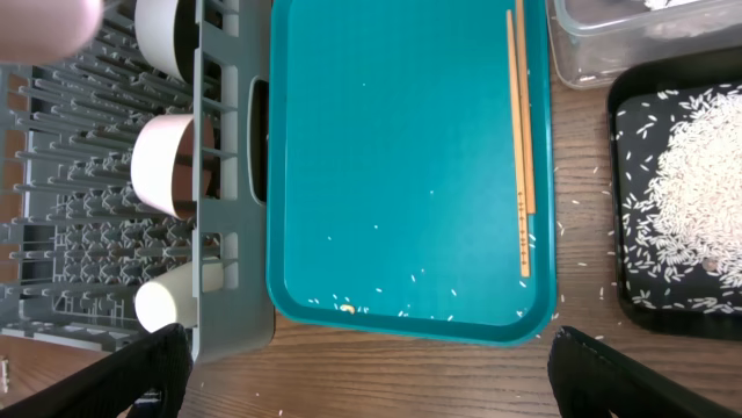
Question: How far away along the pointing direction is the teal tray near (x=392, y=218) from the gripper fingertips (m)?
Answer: 0.273 meters

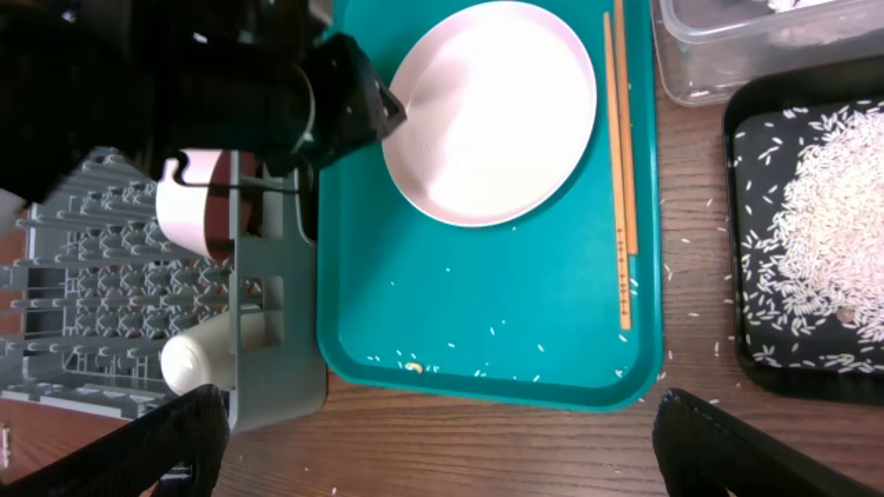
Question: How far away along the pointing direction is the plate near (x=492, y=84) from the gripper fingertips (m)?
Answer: 0.328 meters

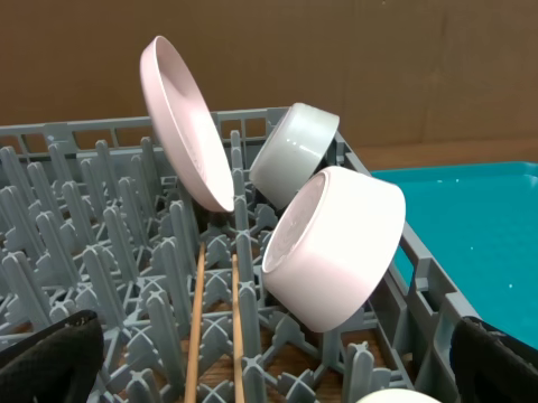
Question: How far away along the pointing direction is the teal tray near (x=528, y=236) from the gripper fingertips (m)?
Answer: 0.266 meters

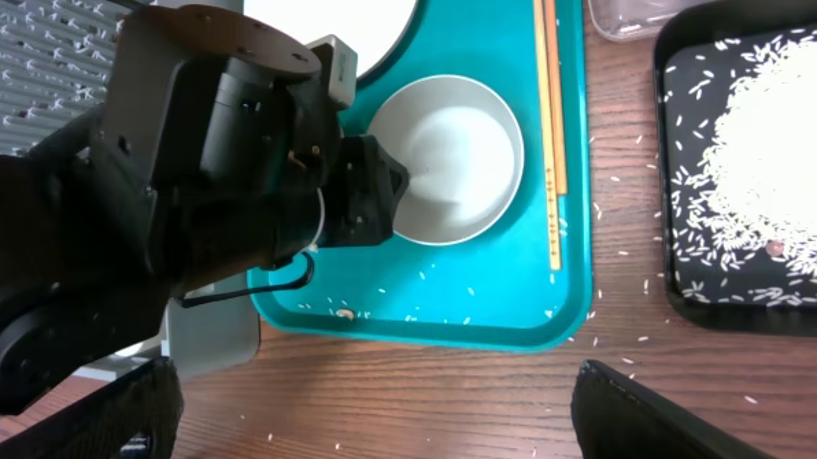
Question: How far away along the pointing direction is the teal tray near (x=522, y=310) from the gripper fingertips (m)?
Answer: 0.202 meters

